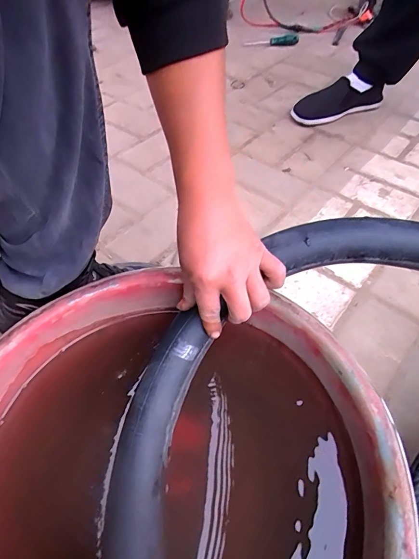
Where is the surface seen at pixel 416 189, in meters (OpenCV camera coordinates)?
(0.410, -0.178, 0.716)

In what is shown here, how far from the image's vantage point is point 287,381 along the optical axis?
0.419 metres

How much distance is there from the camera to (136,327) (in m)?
0.443

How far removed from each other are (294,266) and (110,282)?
0.208 meters

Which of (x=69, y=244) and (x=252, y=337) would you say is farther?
(x=252, y=337)

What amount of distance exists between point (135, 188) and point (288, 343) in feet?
1.552

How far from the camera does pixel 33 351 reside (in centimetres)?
39.1

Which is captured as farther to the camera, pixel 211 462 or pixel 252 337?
pixel 252 337

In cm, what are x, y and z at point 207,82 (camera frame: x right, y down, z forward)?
(-0.2, -16.5, 30.2)

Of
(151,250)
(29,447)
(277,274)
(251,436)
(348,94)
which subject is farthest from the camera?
(348,94)

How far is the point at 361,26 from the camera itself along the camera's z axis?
1.041 metres

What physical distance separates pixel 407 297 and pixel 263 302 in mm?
343

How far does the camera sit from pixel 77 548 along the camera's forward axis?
1.146ft

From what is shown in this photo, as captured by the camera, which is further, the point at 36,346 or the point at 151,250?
the point at 151,250

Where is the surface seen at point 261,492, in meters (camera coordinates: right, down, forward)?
(0.060, 0.248, 0.421)

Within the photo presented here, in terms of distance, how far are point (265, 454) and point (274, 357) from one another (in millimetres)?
117

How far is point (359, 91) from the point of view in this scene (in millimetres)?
809

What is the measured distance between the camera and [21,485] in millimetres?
365

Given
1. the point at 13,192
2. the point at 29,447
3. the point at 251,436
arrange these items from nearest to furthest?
the point at 13,192
the point at 29,447
the point at 251,436

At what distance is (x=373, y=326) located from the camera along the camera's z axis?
528 millimetres

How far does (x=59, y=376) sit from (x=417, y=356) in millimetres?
469

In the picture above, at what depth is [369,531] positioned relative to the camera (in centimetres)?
28.8

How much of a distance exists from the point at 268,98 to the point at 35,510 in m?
0.932
